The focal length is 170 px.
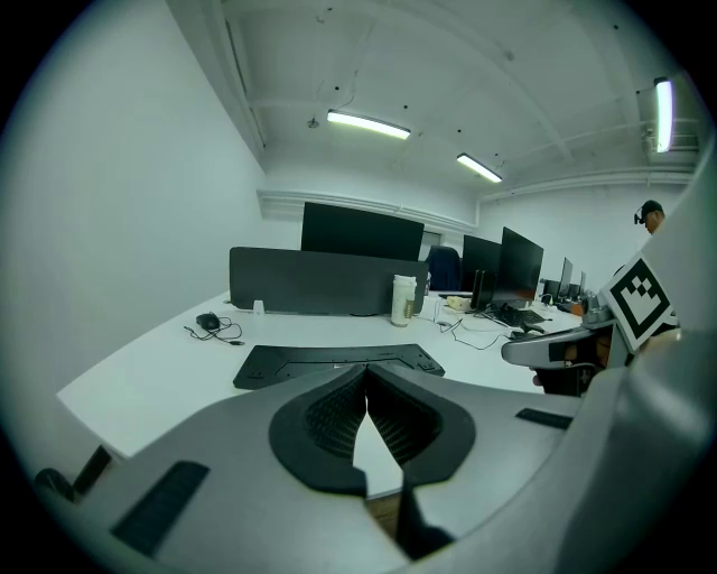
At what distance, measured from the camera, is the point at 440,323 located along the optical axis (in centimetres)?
69.6

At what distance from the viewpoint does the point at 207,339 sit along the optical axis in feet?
1.194

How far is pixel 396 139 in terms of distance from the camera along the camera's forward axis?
102.90 inches

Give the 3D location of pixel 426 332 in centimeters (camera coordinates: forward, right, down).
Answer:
(59.8, 24.6, 18.6)

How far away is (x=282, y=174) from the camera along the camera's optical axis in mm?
2775

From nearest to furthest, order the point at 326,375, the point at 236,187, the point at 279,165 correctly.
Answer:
the point at 326,375 < the point at 236,187 < the point at 279,165

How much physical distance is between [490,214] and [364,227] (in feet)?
15.147

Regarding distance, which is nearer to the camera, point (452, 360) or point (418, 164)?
point (452, 360)

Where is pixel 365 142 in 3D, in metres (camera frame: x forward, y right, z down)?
(2.767, 0.099, -2.746)

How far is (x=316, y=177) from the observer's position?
9.625ft

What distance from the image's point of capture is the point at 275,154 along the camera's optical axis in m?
2.669

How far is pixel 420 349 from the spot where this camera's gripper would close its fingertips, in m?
0.382

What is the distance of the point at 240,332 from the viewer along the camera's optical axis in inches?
17.41

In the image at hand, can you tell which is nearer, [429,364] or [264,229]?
[429,364]

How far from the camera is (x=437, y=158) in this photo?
2940 millimetres

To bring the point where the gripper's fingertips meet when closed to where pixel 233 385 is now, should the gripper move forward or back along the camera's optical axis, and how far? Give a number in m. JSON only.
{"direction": "forward", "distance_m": 0.133}

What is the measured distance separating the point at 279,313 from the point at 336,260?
0.315 meters

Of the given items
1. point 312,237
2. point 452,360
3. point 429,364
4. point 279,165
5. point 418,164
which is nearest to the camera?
point 429,364

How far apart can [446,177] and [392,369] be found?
4797mm

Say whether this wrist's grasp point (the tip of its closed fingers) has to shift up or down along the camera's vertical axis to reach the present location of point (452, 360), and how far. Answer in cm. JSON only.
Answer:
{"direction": "down", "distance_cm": 16.4}

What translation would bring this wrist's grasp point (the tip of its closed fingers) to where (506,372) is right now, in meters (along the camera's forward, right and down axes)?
(0.226, 0.381, 0.187)

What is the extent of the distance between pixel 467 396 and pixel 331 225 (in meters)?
0.752

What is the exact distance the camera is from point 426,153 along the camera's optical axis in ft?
9.325

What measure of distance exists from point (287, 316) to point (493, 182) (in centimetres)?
516.7

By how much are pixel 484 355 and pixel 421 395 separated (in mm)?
535

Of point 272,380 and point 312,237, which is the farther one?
point 312,237

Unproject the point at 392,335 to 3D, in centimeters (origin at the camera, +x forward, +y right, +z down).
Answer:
(55.6, 10.9, 18.0)
